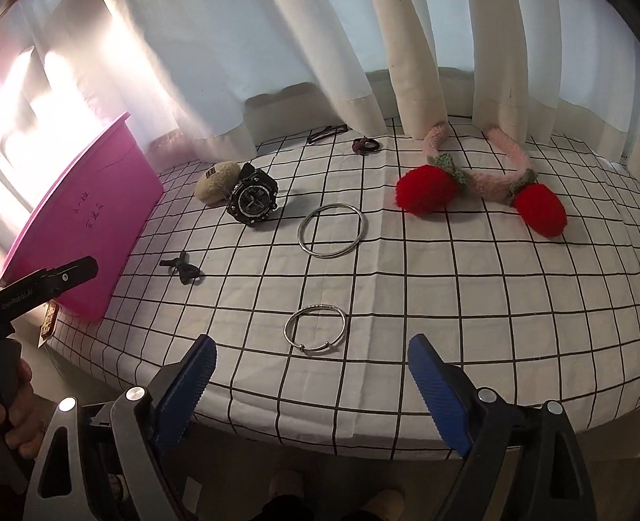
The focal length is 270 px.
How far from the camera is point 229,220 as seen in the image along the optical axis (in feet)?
1.115

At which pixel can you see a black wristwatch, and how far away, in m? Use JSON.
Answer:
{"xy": [253, 199], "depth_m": 0.300}

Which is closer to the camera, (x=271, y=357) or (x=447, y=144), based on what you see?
(x=271, y=357)

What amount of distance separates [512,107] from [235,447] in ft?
3.984

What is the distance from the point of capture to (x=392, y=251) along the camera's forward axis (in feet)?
0.808

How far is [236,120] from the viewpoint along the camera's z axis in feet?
1.219

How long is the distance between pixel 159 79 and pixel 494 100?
1.580 feet

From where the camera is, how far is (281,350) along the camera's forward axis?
0.724 ft

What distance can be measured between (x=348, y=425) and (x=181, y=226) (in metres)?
0.356

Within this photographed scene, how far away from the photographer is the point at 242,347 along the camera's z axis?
231 mm

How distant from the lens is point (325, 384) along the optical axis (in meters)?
0.193

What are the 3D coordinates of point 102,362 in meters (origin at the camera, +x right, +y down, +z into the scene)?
(-0.307, 0.140, 0.265)

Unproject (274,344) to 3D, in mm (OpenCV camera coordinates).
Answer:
(-40, 74, 226)

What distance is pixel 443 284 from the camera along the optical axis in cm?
21.6

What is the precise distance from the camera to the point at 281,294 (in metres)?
0.253

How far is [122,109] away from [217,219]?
37.1cm

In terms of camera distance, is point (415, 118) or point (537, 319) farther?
point (415, 118)

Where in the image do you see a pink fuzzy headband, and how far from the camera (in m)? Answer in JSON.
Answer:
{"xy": [481, 185], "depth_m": 0.237}

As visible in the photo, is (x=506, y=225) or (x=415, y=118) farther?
(x=415, y=118)
